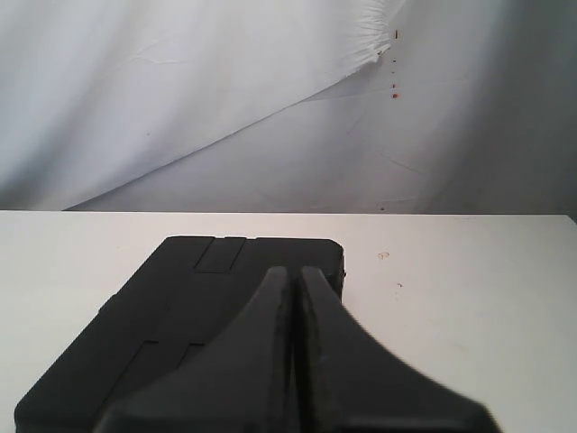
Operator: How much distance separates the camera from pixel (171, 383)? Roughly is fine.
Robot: 6 cm.
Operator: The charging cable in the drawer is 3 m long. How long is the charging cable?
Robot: The charging cable is 3 m long.
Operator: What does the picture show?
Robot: A black, grooved, case-like object lies on a white surface in front of a pale hanging sheet, with a dark gripper in the foreground.
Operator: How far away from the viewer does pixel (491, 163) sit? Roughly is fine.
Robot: 90 cm.
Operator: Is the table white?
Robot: Yes, it's a white surface.
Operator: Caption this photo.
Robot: Black case-like object on a white table
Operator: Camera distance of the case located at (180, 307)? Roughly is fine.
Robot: 41 cm.
